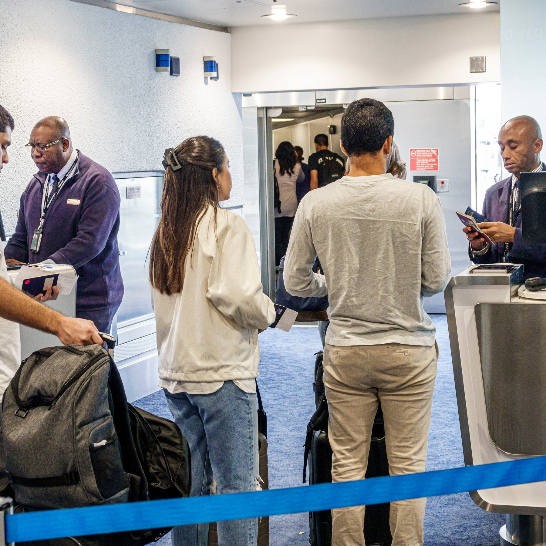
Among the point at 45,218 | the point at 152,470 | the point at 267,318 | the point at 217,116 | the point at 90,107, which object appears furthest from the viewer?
the point at 217,116

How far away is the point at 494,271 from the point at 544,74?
222 centimetres

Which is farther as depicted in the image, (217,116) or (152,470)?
(217,116)

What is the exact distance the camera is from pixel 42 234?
3.52 m

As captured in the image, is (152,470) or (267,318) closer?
(152,470)

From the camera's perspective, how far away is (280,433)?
4.13m

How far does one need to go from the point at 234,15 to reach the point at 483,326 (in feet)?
14.2

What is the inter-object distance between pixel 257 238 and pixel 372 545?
4.86 meters

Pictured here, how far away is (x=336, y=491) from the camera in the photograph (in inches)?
55.8

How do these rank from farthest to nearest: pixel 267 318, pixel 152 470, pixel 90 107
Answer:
pixel 90 107
pixel 267 318
pixel 152 470

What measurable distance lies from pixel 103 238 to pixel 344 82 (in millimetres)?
3626

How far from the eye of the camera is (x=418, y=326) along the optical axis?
216cm

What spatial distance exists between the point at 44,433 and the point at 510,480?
107 cm

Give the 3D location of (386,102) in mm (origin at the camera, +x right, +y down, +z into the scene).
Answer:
(1194, -1787, 6973)

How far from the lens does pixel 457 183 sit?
7.12 meters

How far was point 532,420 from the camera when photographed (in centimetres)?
238

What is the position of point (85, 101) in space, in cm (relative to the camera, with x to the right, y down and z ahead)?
(-127, -117, 452)

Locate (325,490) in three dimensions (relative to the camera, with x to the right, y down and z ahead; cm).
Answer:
(11, 46, 142)

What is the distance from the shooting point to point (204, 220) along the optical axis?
206 centimetres

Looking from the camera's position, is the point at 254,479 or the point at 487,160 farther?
the point at 487,160

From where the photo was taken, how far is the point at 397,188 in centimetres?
209

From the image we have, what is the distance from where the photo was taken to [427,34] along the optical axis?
6.05 meters

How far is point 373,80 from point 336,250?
4.52 metres
